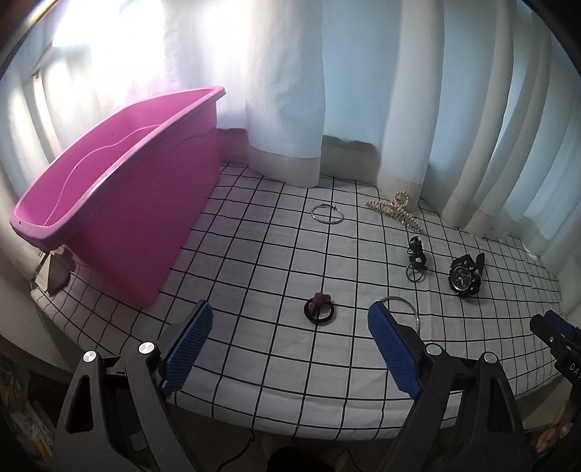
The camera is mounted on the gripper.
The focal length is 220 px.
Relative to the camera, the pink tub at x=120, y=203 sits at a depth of 15.8 cm.
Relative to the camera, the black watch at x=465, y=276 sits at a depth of 26.2 cm.
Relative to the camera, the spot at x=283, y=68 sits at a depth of 24.3 cm.
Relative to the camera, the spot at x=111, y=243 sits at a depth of 15.7 cm.
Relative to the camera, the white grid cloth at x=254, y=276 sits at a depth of 29.5 cm.
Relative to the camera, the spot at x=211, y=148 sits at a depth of 34.1 cm.
